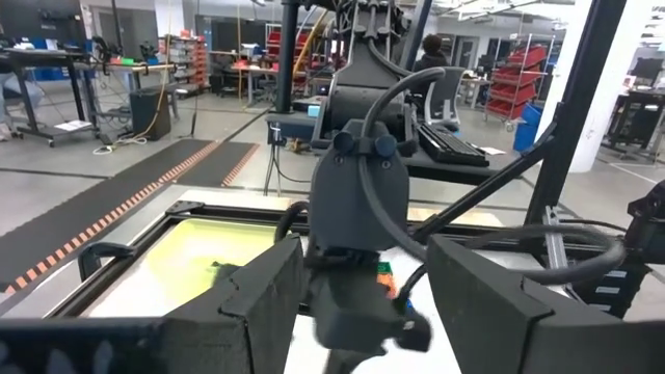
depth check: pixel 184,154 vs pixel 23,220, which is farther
Pixel 184,154.
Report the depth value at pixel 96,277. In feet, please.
~1.6 ft.
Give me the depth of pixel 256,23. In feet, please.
~16.1 ft.
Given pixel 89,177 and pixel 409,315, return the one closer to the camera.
Pixel 409,315.
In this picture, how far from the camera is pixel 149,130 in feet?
~12.1 ft.
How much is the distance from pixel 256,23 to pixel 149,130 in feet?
~7.6 ft.
